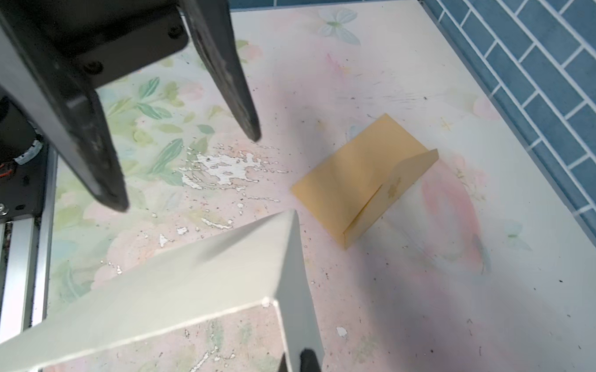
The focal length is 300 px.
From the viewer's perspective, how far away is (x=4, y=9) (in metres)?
0.09

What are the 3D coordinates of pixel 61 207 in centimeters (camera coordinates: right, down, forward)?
(-29.6, 2.6, 36.9)

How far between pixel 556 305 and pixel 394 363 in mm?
241

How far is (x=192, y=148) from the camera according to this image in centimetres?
43.2

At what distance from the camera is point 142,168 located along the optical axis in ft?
1.34

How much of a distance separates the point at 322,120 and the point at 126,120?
29.8 centimetres

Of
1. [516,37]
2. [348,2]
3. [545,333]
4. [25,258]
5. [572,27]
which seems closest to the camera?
[25,258]

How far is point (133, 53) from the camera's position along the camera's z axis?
0.456 feet

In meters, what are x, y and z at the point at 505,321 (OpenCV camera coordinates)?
(0.259, 0.158, 0.369)

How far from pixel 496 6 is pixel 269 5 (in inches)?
17.58

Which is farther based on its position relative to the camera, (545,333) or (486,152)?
(486,152)

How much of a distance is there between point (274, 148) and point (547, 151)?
47.0 centimetres

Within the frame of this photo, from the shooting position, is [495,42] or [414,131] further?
[495,42]

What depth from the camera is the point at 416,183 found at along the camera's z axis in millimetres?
453

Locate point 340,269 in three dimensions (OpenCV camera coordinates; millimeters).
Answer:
(53, 99, 374)

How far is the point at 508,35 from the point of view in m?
0.55

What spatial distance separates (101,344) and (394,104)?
0.53 meters

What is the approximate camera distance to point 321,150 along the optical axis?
0.46 m

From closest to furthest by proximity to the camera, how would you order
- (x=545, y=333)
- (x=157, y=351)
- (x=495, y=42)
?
(x=157, y=351) → (x=545, y=333) → (x=495, y=42)

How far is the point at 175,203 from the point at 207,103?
17.0 centimetres

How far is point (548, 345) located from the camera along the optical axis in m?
0.36

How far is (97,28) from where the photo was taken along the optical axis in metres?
0.13

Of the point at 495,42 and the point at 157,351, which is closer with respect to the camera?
the point at 157,351
